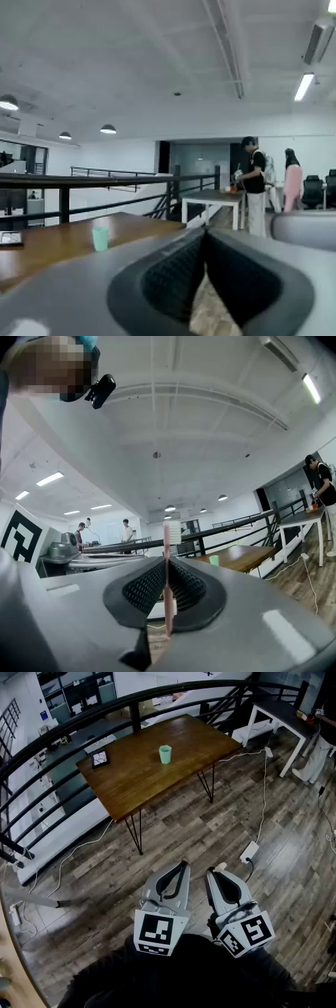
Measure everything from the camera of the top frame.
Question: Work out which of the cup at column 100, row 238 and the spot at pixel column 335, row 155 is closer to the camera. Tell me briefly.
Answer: That's the cup at column 100, row 238.

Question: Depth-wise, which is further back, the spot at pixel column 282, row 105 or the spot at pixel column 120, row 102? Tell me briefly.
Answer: I think the spot at pixel column 120, row 102.

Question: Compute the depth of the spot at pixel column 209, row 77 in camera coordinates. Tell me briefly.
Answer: 12.6 feet or so.

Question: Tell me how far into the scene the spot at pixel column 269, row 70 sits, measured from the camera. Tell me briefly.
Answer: Somewhere near 10.0 feet.

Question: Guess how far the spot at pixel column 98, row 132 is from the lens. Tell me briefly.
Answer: About 22.4 feet.

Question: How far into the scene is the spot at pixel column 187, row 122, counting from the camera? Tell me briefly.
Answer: Its depth is about 17.4 feet.

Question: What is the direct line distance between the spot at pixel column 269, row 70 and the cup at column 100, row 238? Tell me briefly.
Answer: Around 14.2 feet, point to point.

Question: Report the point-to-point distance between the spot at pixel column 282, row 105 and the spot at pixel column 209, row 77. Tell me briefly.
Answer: Straight line: 7.8 feet.

